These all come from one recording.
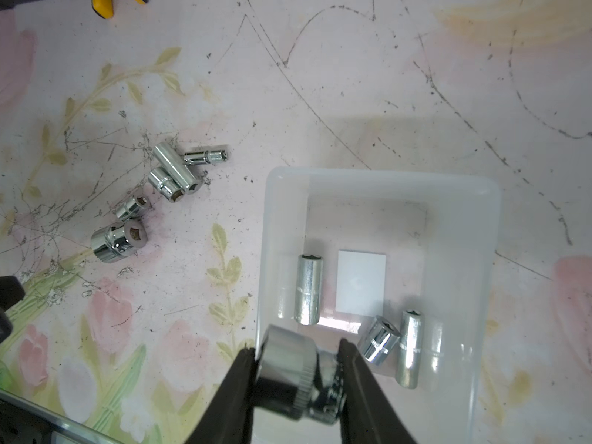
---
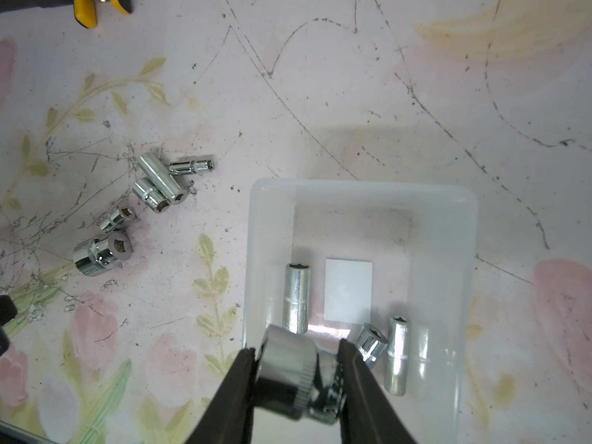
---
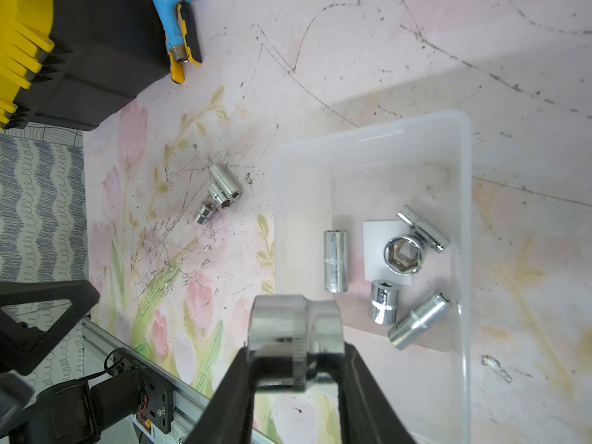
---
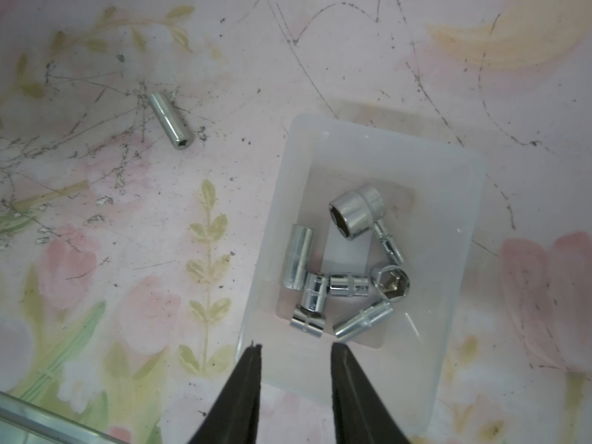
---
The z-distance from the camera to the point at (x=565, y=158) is 19.7 centimetres.
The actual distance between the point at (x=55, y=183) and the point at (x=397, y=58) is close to 33.7 centimetres.
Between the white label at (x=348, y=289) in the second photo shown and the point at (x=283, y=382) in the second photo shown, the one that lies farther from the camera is the white label at (x=348, y=289) in the second photo shown.
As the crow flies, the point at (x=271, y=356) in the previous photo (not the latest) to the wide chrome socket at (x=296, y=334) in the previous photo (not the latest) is 1.0 centimetres.
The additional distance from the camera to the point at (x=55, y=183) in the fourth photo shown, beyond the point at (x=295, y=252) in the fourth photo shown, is 4.2 centimetres.
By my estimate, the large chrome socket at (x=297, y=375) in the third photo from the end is 8.0 centimetres from the camera.
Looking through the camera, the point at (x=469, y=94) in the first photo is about 17.2 centimetres away.
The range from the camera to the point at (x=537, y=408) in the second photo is 17.5 centimetres.
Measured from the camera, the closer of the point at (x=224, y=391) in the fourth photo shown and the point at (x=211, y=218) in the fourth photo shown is the point at (x=224, y=391) in the fourth photo shown.
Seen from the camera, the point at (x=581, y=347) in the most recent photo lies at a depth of 19.3 centimetres.
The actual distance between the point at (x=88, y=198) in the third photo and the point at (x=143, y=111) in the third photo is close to 29.7 centimetres.
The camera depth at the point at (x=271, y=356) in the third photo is 8.2 centimetres.
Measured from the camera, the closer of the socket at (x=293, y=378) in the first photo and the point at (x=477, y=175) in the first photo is the socket at (x=293, y=378) in the first photo.
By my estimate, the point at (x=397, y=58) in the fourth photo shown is 21.2 centimetres from the camera.
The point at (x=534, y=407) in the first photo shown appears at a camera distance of 17.4 centimetres.
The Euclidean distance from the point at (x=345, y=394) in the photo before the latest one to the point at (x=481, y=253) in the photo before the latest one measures 14.2 centimetres.
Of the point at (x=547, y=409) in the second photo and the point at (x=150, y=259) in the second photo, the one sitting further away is the point at (x=150, y=259) in the second photo.
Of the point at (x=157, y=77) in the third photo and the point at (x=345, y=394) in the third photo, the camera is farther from the point at (x=157, y=77) in the third photo.
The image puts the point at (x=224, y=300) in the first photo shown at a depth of 22.7 centimetres.
